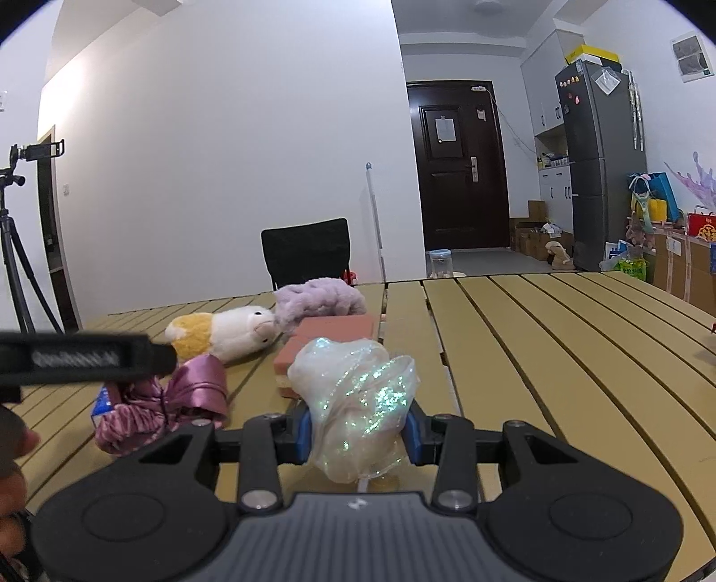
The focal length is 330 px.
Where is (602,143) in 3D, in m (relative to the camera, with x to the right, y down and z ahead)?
(1.783, -1.320, 1.680)

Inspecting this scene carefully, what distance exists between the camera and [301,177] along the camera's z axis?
1.60 meters

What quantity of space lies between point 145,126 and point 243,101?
730 mm

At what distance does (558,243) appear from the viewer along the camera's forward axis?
101.93 inches

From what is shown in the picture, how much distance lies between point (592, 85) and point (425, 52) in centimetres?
232.3

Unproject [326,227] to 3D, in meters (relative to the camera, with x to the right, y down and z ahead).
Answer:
(-0.128, -0.370, 1.249)

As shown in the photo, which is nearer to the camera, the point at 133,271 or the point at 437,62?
the point at 133,271

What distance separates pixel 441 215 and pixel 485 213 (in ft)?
1.80

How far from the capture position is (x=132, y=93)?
142.3cm

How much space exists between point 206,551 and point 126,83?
2.69m

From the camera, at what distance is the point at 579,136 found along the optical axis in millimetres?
1920

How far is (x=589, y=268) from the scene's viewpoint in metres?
2.23

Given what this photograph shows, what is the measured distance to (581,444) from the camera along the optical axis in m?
0.15

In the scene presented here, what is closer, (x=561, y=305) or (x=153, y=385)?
(x=153, y=385)

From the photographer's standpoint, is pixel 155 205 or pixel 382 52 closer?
pixel 382 52

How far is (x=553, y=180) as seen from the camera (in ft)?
9.88

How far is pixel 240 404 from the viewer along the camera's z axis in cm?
25.0

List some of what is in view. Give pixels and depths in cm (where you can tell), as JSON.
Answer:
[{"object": "yellow slatted table", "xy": [559, 358], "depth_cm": 25.1}, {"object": "crumpled glittery clear plastic wrapper", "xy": [358, 399]}, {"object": "tripod", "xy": [13, 250]}]
